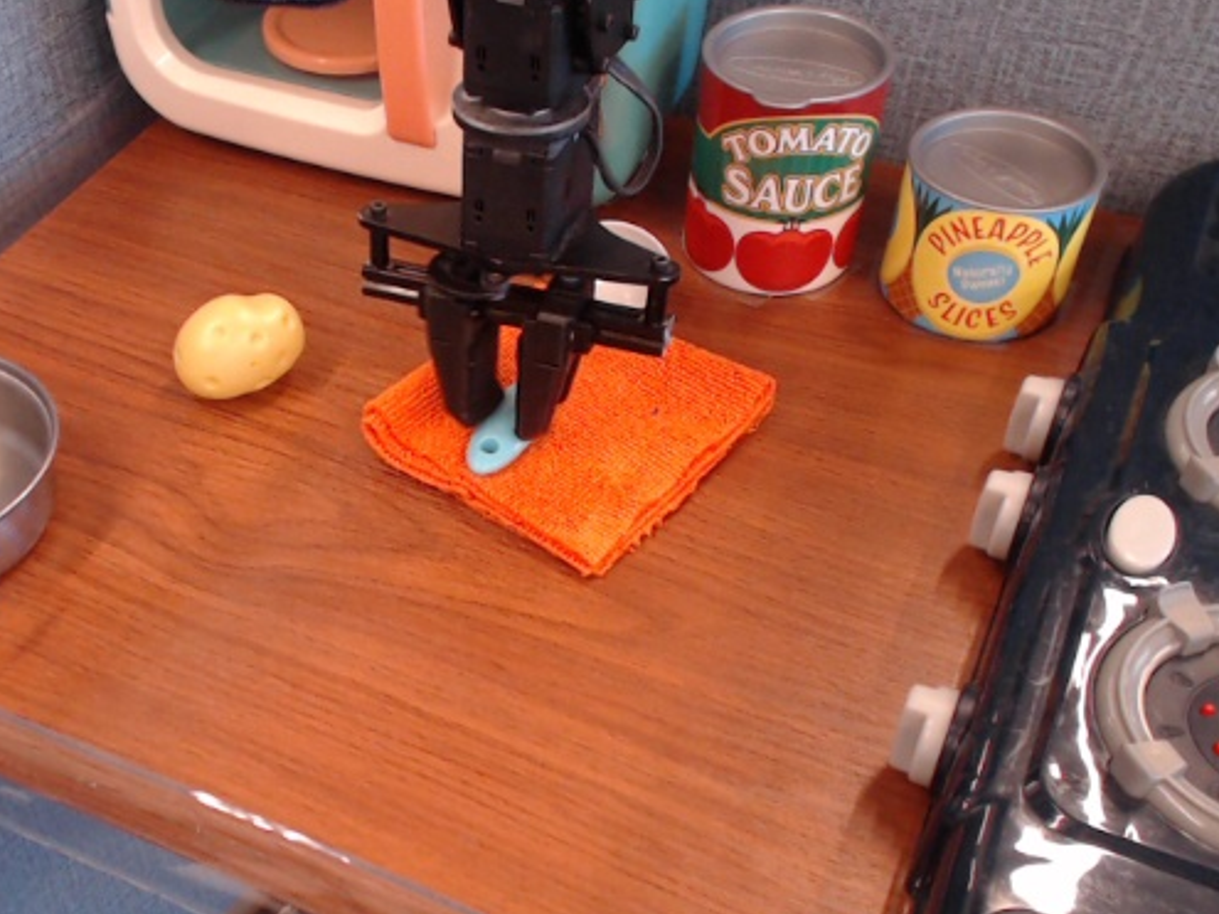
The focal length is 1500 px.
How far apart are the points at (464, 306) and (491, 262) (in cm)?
1.9
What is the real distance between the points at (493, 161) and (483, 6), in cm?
4.4
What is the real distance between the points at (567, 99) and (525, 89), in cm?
1.5
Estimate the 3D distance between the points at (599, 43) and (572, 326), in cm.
8.4
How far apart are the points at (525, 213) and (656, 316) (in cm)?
5.1
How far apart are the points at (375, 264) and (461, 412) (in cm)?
5.5
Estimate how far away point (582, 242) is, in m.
0.456
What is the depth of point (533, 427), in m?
0.483
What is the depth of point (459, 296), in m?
0.465
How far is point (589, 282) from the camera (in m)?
0.460
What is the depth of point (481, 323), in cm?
48.3
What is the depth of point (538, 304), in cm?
46.4
